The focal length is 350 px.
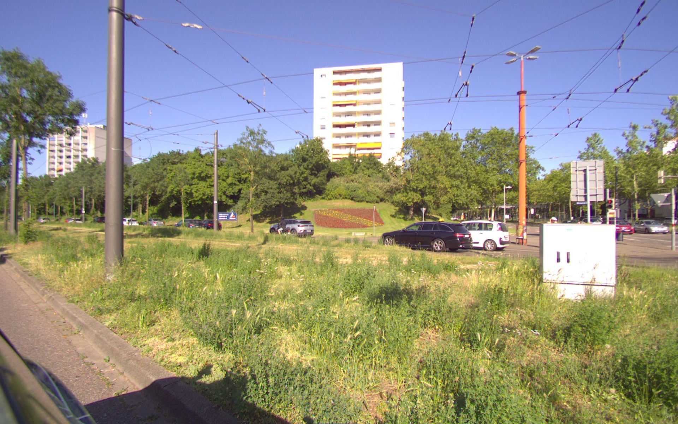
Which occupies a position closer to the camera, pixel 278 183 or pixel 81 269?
pixel 81 269

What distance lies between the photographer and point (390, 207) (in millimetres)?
52646

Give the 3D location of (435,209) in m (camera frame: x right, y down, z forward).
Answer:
(14.26, -0.21, 49.14)

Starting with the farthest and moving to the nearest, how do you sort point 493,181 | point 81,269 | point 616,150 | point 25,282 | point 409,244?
point 493,181, point 616,150, point 409,244, point 25,282, point 81,269

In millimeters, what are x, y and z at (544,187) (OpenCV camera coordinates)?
(46984, -4987, 78479)

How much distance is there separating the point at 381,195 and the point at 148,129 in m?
40.3

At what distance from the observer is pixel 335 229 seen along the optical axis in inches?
1653

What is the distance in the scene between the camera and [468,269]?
9.77m

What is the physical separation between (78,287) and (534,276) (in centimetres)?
858

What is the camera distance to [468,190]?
6949cm

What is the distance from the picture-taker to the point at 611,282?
6.28 meters

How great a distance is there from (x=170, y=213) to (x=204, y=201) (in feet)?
40.6

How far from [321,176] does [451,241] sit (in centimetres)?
3824

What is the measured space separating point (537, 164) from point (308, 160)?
157 ft

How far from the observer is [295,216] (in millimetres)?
49338

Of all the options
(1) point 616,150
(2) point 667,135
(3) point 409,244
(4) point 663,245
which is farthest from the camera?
(1) point 616,150

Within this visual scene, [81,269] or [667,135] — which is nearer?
[81,269]

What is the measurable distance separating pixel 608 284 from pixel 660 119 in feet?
145

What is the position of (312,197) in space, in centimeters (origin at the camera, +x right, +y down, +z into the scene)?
(-328, -196, 5424)

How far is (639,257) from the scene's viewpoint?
889 cm

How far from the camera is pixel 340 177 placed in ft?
194

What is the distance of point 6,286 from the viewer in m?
7.81

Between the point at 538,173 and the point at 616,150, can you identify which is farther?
the point at 538,173
